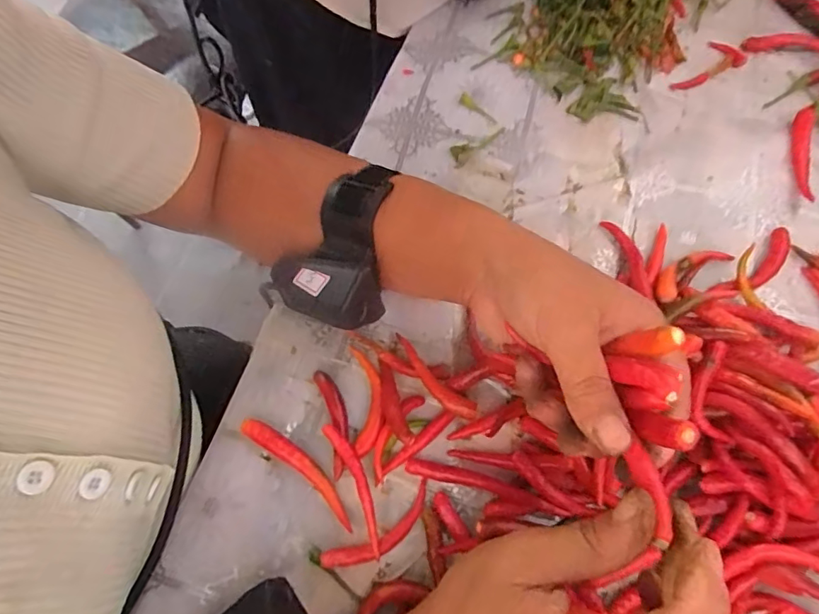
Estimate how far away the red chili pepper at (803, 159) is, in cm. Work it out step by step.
Edge pixels: (806, 106), (803, 197)
Physical span: about 6.8 cm
Span in pixels = sqrt((806 - 803)^2 + (197 - 106)^2) = 91 px
Focal length: about 510 px
Distance = focal length * physical span / span in pixels = 510 * 6.8 / 91 = 38.1 cm
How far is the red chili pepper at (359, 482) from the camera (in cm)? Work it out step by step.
Edge pixels: (326, 423), (380, 555)
Physical span: about 8.3 cm
Span in pixels = sqrt((380 - 326)^2 + (555 - 423)^2) = 143 px
Distance = focal length * physical span / span in pixels = 510 * 8.3 / 143 = 29.6 cm
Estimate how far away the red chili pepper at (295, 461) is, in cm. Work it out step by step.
Edge pixels: (241, 424), (351, 526)
Physical span: about 8.9 cm
Span in pixels = sqrt((351 - 241)^2 + (526 - 424)^2) = 150 px
Distance = focal length * physical span / span in pixels = 510 * 8.9 / 150 = 30.3 cm
